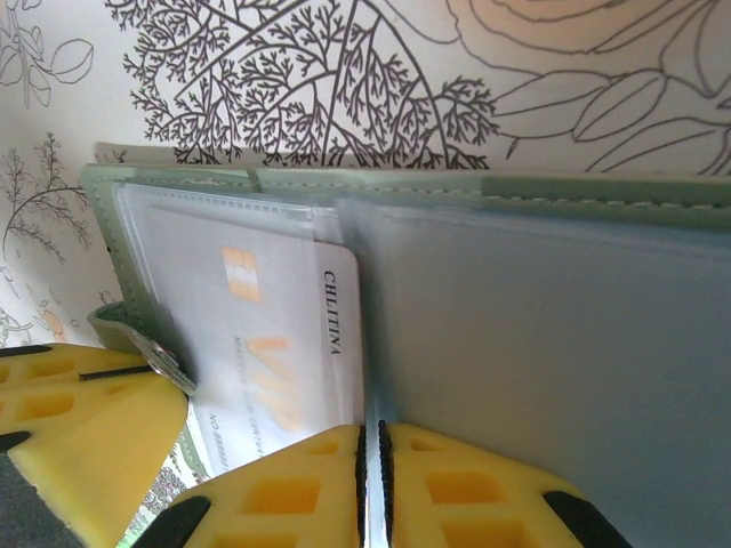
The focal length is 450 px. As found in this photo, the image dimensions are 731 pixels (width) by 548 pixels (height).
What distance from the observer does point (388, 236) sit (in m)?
0.073

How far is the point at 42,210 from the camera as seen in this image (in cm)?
14.3

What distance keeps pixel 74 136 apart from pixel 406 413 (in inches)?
4.34

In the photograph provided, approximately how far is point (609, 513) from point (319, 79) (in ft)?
0.281

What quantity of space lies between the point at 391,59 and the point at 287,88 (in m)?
0.021

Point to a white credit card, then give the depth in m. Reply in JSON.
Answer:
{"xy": [274, 332], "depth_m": 0.096}

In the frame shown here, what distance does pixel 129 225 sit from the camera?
0.359ft

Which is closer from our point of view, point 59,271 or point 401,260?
point 401,260

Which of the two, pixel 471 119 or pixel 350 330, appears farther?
pixel 350 330

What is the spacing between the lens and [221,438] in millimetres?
129

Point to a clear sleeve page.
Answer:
(548, 343)

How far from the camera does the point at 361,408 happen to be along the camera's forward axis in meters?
0.090

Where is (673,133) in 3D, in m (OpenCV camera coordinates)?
(0.036, -0.017, 0.052)

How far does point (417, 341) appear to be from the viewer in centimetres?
7.9

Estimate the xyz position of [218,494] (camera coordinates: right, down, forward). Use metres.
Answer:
(-0.022, 0.032, 0.064)

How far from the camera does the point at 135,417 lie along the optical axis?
0.107 meters

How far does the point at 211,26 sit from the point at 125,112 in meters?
0.036

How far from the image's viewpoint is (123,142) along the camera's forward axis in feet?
0.350

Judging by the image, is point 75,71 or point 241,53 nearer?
point 241,53
